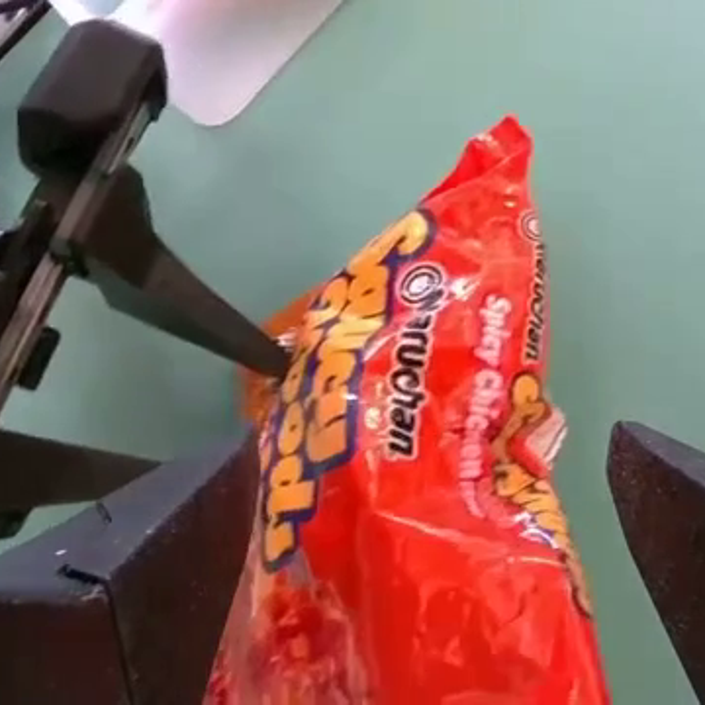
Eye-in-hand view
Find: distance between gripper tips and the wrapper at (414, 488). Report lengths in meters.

0.018 m

